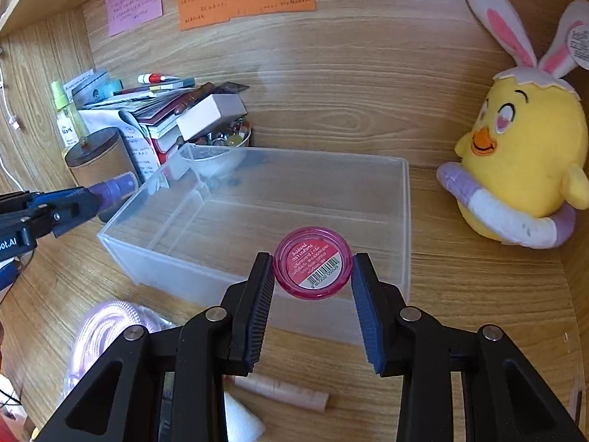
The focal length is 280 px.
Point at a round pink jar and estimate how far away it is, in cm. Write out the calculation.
Pixel: (312, 264)
Opposite edges: (312, 226), (312, 300)
Apparent size = 300 - 226 = 74 px
Actual size ~ 3.4 cm
Distance = focal length * actual size / apparent size = 280 * 3.4 / 74 = 12.9 cm
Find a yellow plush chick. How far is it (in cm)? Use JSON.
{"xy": [526, 164], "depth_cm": 17.5}
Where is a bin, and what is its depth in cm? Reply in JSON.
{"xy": [144, 250], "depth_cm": 18.4}
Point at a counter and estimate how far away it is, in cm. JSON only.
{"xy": [472, 300], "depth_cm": 20.6}
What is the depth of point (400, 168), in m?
0.257
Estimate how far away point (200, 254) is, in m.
0.277
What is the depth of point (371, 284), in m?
0.094
